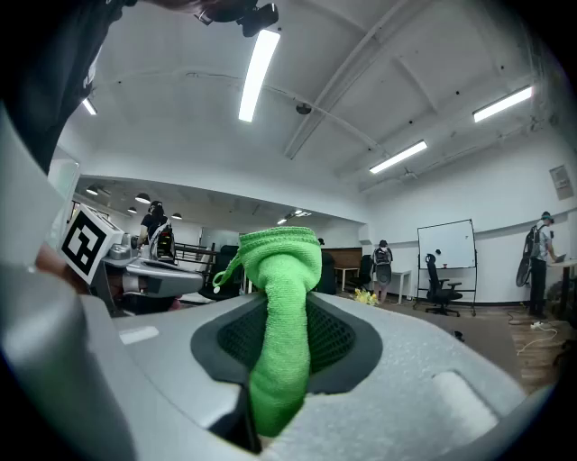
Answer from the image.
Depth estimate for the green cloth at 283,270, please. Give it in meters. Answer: 0.09 m
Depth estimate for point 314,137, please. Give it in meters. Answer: 2.43 m
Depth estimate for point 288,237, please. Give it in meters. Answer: 0.10 m
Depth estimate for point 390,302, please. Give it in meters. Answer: 2.44 m
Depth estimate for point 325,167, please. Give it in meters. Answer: 3.37 m
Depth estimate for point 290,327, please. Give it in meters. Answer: 0.07 m
